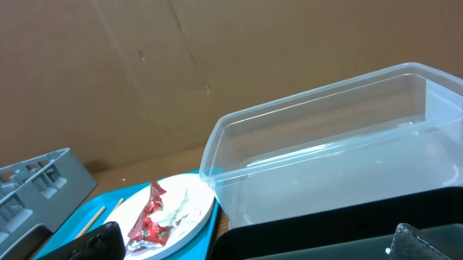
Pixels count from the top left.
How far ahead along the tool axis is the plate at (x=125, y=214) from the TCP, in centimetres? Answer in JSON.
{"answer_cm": 29.3}

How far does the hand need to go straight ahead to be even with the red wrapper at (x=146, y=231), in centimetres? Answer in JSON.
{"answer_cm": 22.8}

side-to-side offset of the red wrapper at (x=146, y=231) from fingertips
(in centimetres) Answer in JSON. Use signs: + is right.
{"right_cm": -15.5}

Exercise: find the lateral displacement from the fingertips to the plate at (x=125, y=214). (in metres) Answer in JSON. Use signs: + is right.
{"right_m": -0.219}

